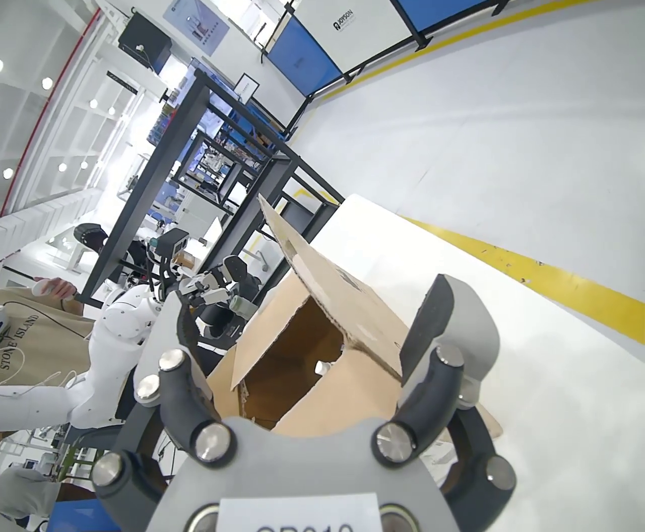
closest to cam between pixel (70, 395) and pixel (114, 254)?

pixel (70, 395)

Estimate the camera's range to pixel (512, 296). [centimeters] Leave out the unit.

28.9

Which is farther away in this picture, pixel (205, 8) or pixel (469, 180)?

pixel (205, 8)

At what distance from the camera does pixel (256, 185) appear (centimeters)? Leave out the unit.

107.4

Pixel (435, 17) — depth (centimeters)? Leave out the unit.

180.7

Please compute the straight-line distance between pixel (435, 17) and pixel (70, 395). [centimeters] Leave out the unit.

308.7

